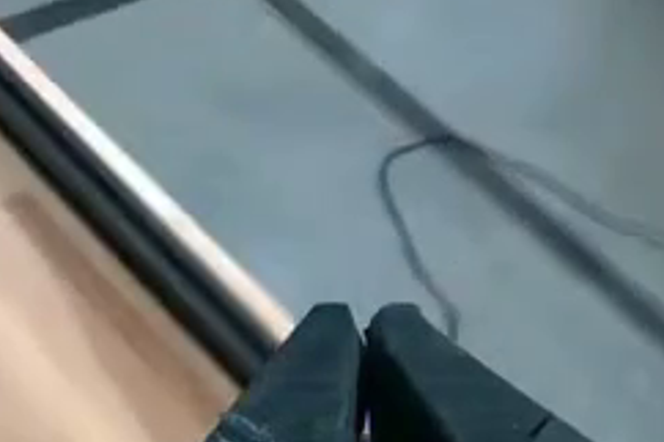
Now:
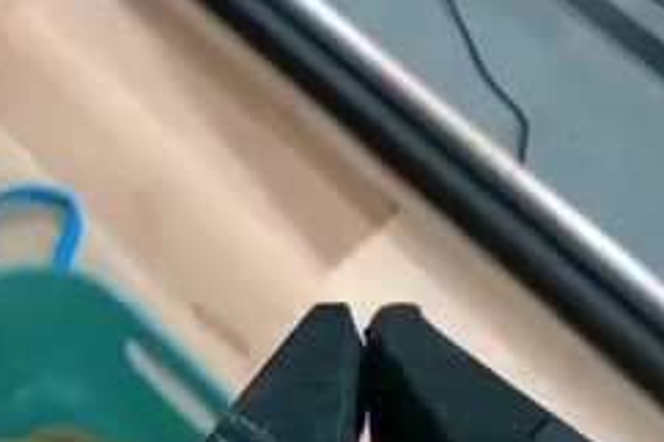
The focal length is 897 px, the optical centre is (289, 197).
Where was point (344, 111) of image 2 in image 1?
[241, 374]
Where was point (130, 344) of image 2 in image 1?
out of view
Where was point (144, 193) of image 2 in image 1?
out of view
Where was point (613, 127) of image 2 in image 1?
[540, 327]
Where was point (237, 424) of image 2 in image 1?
on the gripper
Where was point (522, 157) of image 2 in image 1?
hidden
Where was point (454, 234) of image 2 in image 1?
out of view
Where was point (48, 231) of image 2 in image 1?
out of view
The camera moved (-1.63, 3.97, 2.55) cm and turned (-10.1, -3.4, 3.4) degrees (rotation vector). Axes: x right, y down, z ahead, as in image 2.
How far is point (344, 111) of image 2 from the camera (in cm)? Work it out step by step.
Match in image 1: (241, 374)
Lens distortion: small
Without the rotation = (241, 374) rotated by (10.1, 3.4, -3.4) degrees = (301, 214)
Disparity in y = 214 - 111 = 103 px
Pixels from centre = 214 - 197 = 17 px
Depth = (focal length * move down - pixels from centre * move ahead) / disparity = (897 * 3.97 - 17 * 2.55) / 103 = (3561.09 - 43.35) / 103 = 3517.74 / 103 = 34.2 cm
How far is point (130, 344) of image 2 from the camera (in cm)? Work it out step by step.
Match in image 1: out of view, so can't triangulate
Depth: about 24.1 cm
